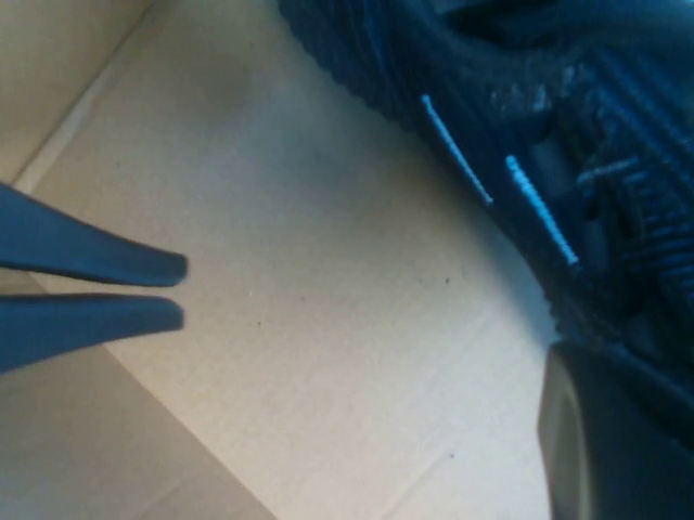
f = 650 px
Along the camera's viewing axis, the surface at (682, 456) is 7.8 centimeters out.
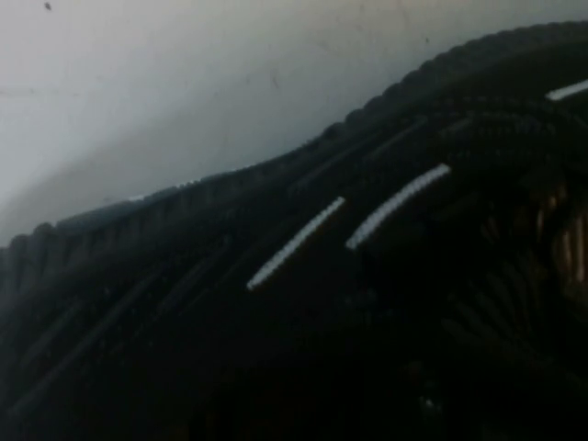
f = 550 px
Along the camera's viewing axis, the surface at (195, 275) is 11.9 centimeters out.
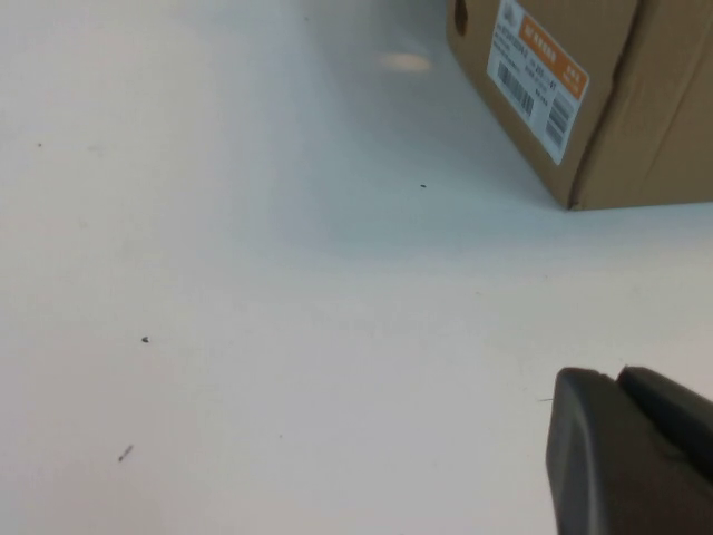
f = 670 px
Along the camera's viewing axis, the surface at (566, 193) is 35.8 centimeters out.
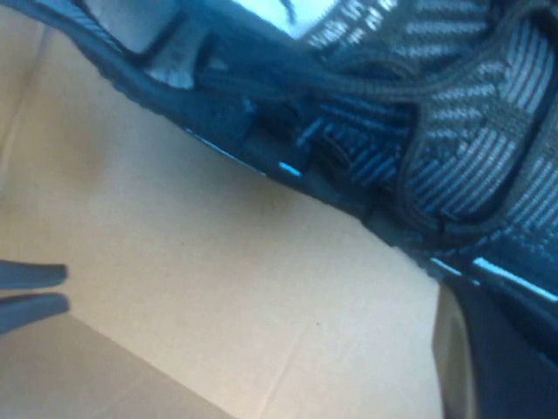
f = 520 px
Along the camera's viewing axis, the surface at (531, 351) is 8.4 centimeters out.
